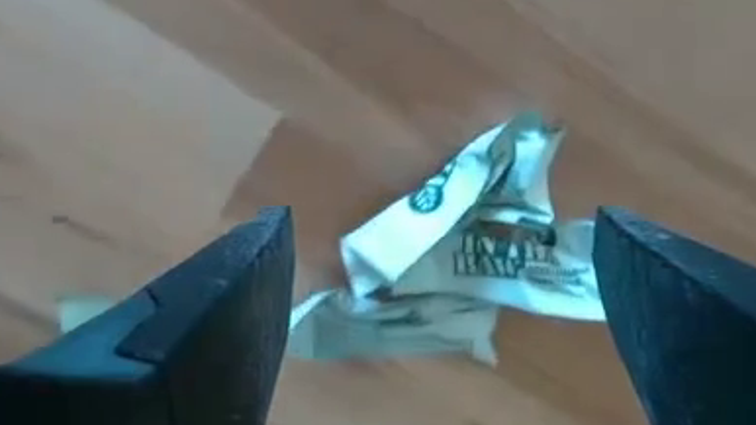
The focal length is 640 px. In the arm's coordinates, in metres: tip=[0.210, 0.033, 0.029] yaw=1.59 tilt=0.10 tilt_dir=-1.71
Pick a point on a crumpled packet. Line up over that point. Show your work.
Crumpled packet: at (480, 237)
Where the gripper would land: (457, 138)
Error right in the picture ≈ 0.007 m
Error up in the picture ≈ -0.022 m
Picture right, in the arm's axes = (cos(yaw), sin(yaw)) = (cos(1.59), sin(1.59)) = (-0.019, 1.000)
Picture up, in the arm's axes = (-sin(yaw), cos(yaw)) = (-1.000, -0.019)
Move = error right × picture right + error up × picture up = 0.007 × (-0.019, 1.000) + (-0.022) × (-1.000, -0.019) = (0.022, 0.007) m
Target = tip + move = (0.210, 0.033) + (0.022, 0.007) = (0.232, 0.040) m
Length of the move = √(0.022² + 0.007²) = 0.023 m
Lined up before the move (within 0.02 m)? 0.023 ≥ 0.02, so no
